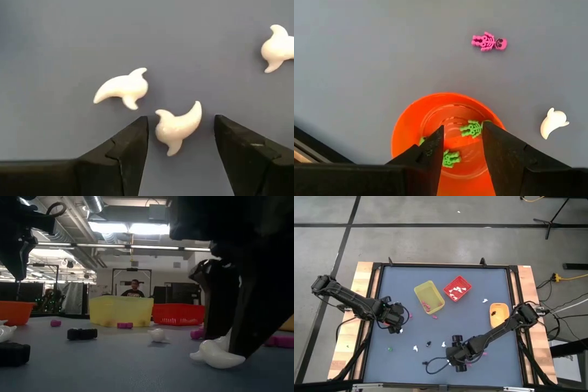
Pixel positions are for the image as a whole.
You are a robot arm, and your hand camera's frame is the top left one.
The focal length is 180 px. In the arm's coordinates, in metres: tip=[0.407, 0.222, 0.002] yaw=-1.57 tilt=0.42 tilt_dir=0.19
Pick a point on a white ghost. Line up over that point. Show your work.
White ghost: at (177, 130)
Where the gripper would land: (182, 127)
Error right in the picture ~ -0.004 m
Error up in the picture ~ -0.001 m
Picture right, in the arm's axes = (cos(yaw), sin(yaw)) = (cos(-1.57), sin(-1.57)) = (0.001, -1.000)
Picture up, in the arm's axes = (-sin(yaw), cos(yaw)) = (1.000, 0.001)
Move = error right * picture right + error up * picture up = -0.004 * (0.001, -1.000) + (-0.001) * (1.000, 0.001) = (-0.001, 0.004) m
Target = tip + move = (0.407, 0.222) + (-0.001, 0.004) = (0.406, 0.226) m
Distance to move = sqrt((-0.001)**2 + 0.004**2) = 0.004 m
Lined up before the move (within 0.02 m)? 0.004 < 0.02, so yes
